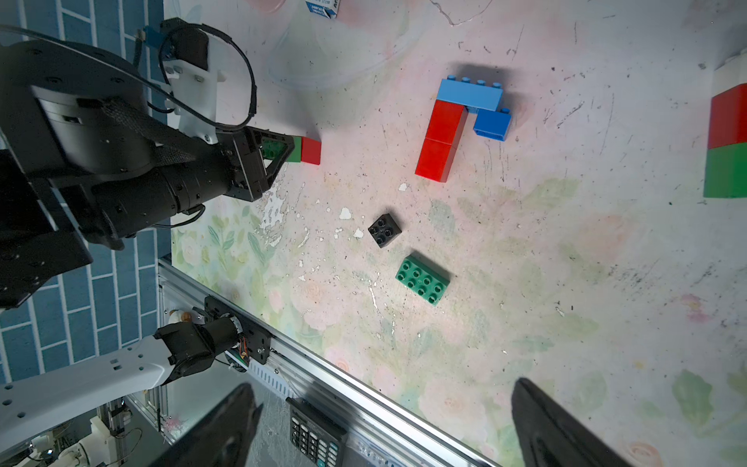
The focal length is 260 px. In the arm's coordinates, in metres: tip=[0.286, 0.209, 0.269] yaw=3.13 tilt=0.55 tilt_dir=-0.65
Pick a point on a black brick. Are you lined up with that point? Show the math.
Black brick: at (384, 230)
Spot straight below the gripper: (473, 256)
Gap right in the picture: about -0.110 m
Gap up in the picture: about 0.027 m
Picture right, in the arm's axes = (cos(yaw), sin(yaw)) = (cos(3.13), sin(3.13)) = (-1.000, 0.012)
Picture up, in the arm's axes = (-sin(yaw), cos(yaw)) = (-0.012, -1.000)
Move = gap right * picture right + gap up * picture up = -0.110 * (-1.000, 0.012) + 0.027 * (-0.012, -1.000) = (0.110, -0.028) m
New position = tip + move = (0.286, 0.209) + (0.110, -0.028) = (0.396, 0.181) m
Length of the move = sqrt(0.110^2 + (-0.028)^2) = 0.114 m
Lined up (within 0.02 m)? 0.114 >= 0.02, so no
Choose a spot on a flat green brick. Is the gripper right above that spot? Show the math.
Flat green brick: at (422, 279)
Spot straight below the gripper: (473, 256)
Gap right in the picture: about -0.059 m
Gap up in the picture: about -0.031 m
Picture right, in the arm's axes = (cos(yaw), sin(yaw)) = (cos(3.13), sin(3.13)) = (-1.000, 0.012)
Picture up, in the arm's axes = (-sin(yaw), cos(yaw)) = (-0.012, -1.000)
Move = gap right * picture right + gap up * picture up = -0.059 * (-1.000, 0.012) + (-0.031) * (-0.012, -1.000) = (0.059, 0.030) m
New position = tip + move = (0.286, 0.209) + (0.059, 0.030) = (0.345, 0.239) m
Length of the move = sqrt(0.059^2 + 0.030^2) = 0.066 m
Lined up (within 0.02 m)? 0.066 >= 0.02, so no
